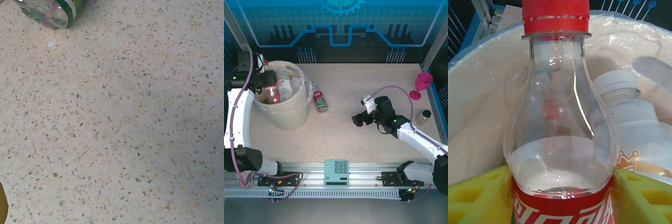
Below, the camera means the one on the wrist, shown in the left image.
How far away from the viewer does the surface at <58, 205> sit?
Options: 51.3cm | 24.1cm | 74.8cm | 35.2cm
24.1cm
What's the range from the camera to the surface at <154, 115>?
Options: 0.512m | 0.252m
0.252m
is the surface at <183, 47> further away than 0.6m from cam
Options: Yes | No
No
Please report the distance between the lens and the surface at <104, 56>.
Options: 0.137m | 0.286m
0.286m
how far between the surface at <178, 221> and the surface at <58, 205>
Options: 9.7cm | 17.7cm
9.7cm
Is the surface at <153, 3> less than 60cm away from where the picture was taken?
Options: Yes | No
Yes
